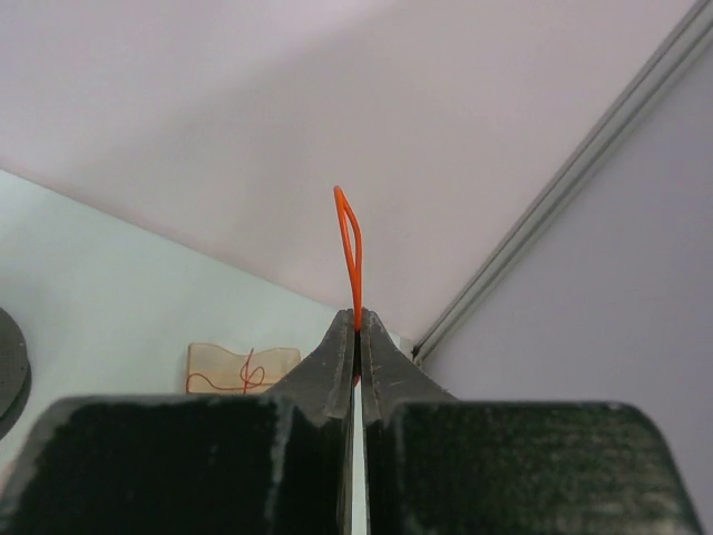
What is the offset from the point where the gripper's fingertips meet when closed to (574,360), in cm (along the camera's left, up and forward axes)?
(-24.0, -8.4, 33.6)

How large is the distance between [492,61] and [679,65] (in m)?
0.22

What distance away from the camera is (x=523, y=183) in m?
0.66

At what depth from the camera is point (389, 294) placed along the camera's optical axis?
0.82 metres

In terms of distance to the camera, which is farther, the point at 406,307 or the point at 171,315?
the point at 406,307

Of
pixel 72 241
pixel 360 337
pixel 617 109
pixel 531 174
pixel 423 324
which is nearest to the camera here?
pixel 360 337

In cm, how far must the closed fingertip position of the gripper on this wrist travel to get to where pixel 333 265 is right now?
65.0

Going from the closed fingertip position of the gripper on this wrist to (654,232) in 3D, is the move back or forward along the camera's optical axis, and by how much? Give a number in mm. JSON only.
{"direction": "forward", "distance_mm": 307}

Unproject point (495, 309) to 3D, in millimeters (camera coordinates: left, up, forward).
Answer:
(-218, -64, 711)

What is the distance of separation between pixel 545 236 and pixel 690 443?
0.37m

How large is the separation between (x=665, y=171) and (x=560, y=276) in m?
0.17

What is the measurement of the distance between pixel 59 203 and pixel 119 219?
0.10m

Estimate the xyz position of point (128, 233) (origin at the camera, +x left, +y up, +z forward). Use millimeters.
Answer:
(413, 65, 768)

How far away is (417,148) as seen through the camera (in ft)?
2.11

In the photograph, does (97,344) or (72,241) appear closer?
(97,344)

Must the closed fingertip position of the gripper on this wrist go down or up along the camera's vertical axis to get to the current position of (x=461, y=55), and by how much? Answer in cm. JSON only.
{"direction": "up", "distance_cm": 29.4}

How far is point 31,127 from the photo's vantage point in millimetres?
696

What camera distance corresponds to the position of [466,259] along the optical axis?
75.2 centimetres

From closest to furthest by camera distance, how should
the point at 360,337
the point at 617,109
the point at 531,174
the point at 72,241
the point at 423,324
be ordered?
the point at 360,337 < the point at 617,109 < the point at 531,174 < the point at 72,241 < the point at 423,324

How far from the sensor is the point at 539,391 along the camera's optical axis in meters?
0.52

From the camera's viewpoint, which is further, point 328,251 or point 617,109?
point 328,251

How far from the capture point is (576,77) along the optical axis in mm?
558

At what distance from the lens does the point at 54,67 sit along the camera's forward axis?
0.63m

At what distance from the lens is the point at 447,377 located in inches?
30.46

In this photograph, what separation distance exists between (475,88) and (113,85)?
20.60 inches

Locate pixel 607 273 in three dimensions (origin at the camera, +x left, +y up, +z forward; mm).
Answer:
(-281, -4, 494)

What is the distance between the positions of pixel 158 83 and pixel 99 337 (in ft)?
1.23
